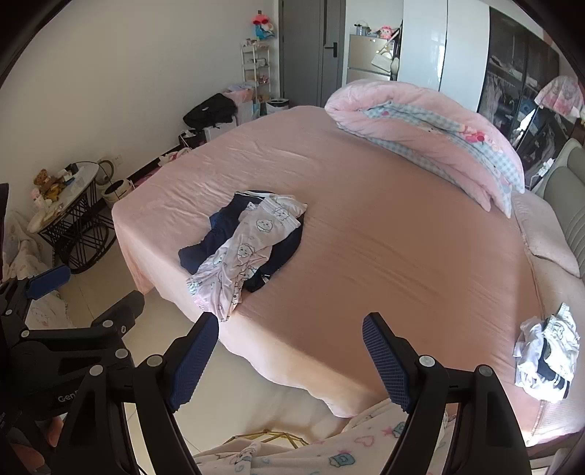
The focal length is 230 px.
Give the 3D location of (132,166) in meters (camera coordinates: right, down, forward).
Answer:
(-1.393, -0.774, 1.497)

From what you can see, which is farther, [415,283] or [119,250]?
[119,250]

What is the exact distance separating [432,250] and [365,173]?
1.278 feet

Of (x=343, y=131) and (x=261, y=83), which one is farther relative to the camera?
(x=261, y=83)

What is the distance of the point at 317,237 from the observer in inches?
21.52

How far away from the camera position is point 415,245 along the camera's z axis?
0.537 meters

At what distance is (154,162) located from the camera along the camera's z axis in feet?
5.503

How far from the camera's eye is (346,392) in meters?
0.367

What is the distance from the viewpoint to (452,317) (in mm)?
398

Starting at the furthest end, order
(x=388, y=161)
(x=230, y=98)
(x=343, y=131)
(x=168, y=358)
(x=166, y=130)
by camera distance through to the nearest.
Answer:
(x=230, y=98)
(x=166, y=130)
(x=343, y=131)
(x=388, y=161)
(x=168, y=358)

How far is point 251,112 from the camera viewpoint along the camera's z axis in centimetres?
202.7

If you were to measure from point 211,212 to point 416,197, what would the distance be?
66.8 cm

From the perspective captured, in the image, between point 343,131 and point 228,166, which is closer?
point 228,166

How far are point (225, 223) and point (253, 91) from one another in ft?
7.730

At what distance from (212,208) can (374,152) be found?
737 millimetres

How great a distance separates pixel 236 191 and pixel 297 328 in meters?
0.463

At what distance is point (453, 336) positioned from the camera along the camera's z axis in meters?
0.368

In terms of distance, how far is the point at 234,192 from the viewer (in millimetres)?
663

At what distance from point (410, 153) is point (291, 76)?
2.239 m

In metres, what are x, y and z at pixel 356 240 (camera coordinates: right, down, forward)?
(0.158, -0.036, 0.544)

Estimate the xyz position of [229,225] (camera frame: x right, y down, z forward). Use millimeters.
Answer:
(-149, -69, 512)

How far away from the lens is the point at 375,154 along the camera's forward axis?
2.877ft

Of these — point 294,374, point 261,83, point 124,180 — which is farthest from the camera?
point 261,83
